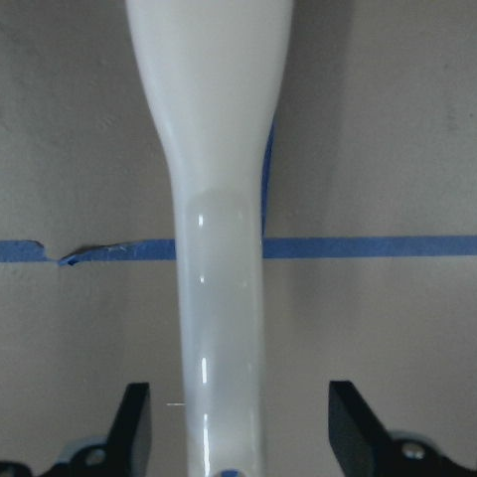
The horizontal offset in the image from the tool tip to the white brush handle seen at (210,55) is 0.4 inches left.
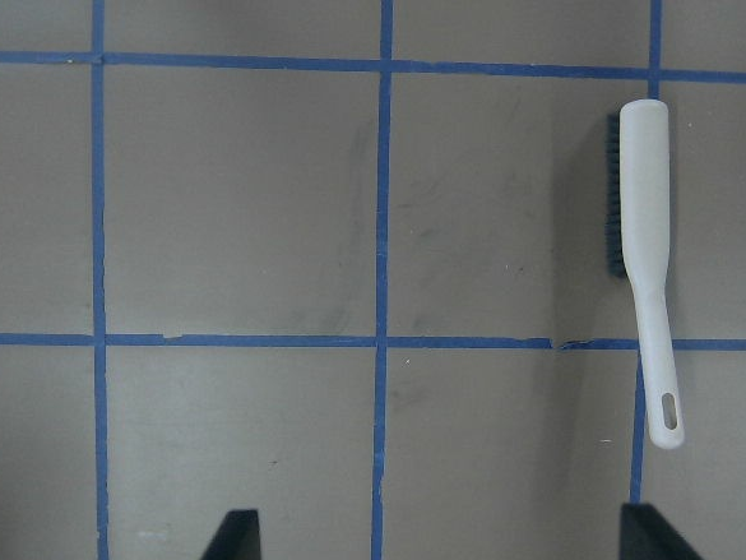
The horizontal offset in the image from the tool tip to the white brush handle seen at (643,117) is 7.6 inches right.
